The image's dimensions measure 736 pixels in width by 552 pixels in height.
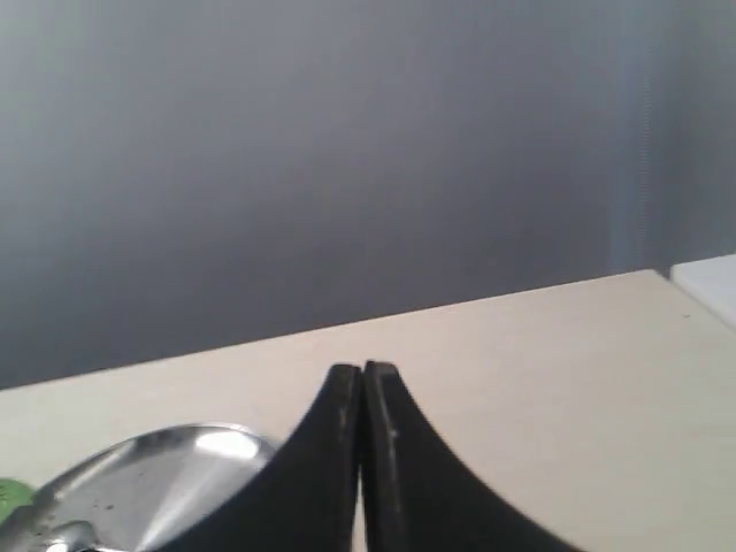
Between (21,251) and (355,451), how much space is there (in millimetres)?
960

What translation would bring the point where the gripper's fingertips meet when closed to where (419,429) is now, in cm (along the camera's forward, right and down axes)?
(-3.1, 0.9, -0.4)

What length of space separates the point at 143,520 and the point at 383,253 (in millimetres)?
570

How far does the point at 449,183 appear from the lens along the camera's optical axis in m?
0.909

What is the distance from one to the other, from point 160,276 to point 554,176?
65.7cm

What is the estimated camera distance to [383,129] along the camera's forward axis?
0.868m

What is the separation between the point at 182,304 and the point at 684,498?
0.762 metres

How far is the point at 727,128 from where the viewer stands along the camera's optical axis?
88.6 centimetres

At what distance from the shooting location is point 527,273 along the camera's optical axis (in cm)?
98.1

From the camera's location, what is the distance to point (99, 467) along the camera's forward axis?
52.3 cm

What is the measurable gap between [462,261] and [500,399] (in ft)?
1.477

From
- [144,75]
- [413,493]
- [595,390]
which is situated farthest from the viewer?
[144,75]

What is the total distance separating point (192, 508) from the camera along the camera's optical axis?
18.33 inches

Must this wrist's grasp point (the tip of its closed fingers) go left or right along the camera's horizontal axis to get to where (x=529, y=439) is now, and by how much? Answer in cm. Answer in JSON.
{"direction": "right", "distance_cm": 13.7}

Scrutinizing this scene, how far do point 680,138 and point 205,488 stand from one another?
2.753 ft

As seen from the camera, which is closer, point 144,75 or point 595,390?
point 595,390

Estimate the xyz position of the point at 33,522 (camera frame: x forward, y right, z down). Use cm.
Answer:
(47.4, -27.6, 22.5)

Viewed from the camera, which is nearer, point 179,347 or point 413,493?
point 413,493

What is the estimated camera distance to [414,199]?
36.00 inches

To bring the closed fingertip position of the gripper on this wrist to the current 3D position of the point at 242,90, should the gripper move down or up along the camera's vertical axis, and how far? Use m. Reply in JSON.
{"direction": "up", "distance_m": 0.269}

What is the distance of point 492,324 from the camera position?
2.150 ft

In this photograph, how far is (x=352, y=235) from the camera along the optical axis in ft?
3.051

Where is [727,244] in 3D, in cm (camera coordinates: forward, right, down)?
(96.5, 60.9, -1.3)

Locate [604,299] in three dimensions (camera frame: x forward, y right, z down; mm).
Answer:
(666, 278, 56)

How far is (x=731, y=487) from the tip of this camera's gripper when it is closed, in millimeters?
409

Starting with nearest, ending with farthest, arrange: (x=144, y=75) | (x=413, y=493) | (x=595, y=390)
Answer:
(x=413, y=493), (x=595, y=390), (x=144, y=75)
